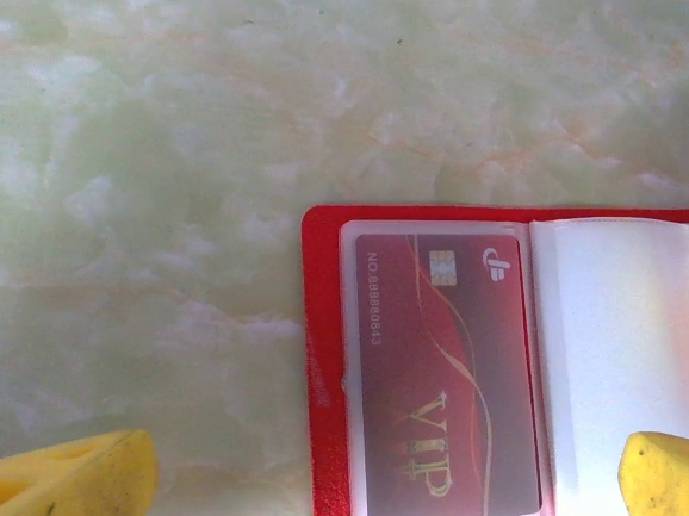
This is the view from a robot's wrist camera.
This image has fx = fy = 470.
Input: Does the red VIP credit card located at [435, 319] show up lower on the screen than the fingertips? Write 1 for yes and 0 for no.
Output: 0.
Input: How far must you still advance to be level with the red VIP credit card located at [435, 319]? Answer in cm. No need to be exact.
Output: Still 5 centimetres.
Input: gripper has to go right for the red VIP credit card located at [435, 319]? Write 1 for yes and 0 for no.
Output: 1
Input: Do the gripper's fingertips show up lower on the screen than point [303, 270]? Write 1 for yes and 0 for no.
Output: 1.
